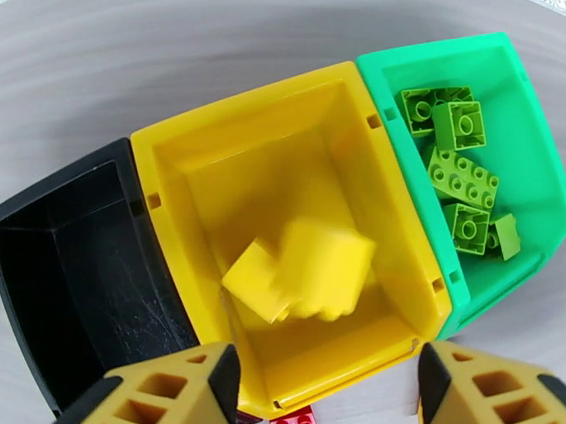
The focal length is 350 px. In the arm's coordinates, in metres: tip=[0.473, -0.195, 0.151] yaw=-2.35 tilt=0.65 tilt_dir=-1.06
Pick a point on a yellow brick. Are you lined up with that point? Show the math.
Yellow brick: pixel (316, 271)
Spot straight below the gripper: (283, 307)
Offset right in the image ≈ 0.017 m
Offset up in the image ≈ 0.021 m
Image right, in the arm's axes = (cos(yaw), sin(yaw)) = (cos(-2.35), sin(-2.35)) = (-0.703, -0.711)
Image up, in the arm's axes = (-sin(yaw), cos(yaw)) = (0.711, -0.703)
Move = offset right × image right + offset up × image up = 0.017 × (-0.703, -0.711) + 0.021 × (0.711, -0.703) = (0.003, -0.027) m
Target = tip + move = (0.473, -0.195) + (0.003, -0.027) = (0.476, -0.222) m
Distance to move = √(0.003² + (-0.027)²) = 0.027 m
Lined up (within 0.02 m)? 0.027 ≥ 0.02, so no
